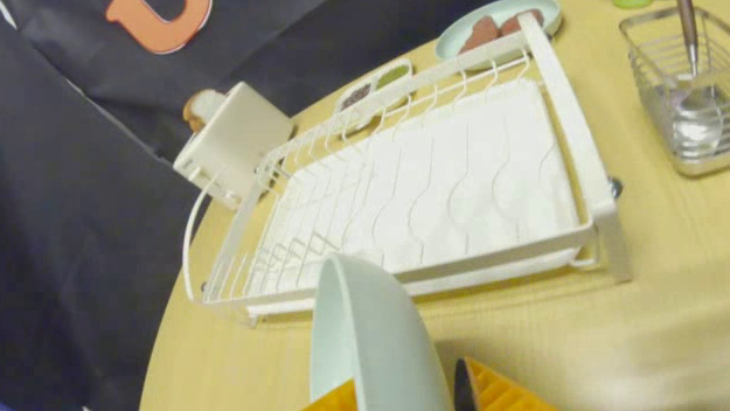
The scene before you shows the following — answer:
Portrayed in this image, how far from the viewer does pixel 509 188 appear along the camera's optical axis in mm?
289

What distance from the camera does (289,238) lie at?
1.499 feet

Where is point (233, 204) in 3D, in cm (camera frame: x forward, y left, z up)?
(64.9, 23.9, 0.3)

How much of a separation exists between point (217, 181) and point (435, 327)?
486mm

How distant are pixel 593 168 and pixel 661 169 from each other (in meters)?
0.13

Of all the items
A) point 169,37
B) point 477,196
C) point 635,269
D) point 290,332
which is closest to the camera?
point 635,269

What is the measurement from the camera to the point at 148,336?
0.87m

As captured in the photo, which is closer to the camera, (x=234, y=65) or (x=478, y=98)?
(x=478, y=98)

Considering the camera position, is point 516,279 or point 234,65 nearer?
point 516,279

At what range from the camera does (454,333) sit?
0.24 m

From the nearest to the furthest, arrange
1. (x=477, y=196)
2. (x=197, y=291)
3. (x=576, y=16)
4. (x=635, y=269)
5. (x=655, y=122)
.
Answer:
1. (x=635, y=269)
2. (x=655, y=122)
3. (x=477, y=196)
4. (x=576, y=16)
5. (x=197, y=291)

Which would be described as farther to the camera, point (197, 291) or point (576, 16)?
point (197, 291)

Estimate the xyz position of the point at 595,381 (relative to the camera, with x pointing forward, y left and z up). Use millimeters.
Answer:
(159, -124, -114)

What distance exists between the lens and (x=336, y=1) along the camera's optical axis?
678 millimetres

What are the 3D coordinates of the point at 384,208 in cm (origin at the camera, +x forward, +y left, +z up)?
(37.2, -1.9, -0.3)

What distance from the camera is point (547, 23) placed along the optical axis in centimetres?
44.0

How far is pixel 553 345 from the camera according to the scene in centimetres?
19.1

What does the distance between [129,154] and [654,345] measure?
1.23m

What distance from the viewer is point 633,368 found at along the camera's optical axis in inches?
5.83

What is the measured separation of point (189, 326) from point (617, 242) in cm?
62.4

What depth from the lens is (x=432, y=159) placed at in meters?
0.38

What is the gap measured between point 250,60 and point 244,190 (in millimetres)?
419

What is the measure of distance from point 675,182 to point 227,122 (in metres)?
0.62
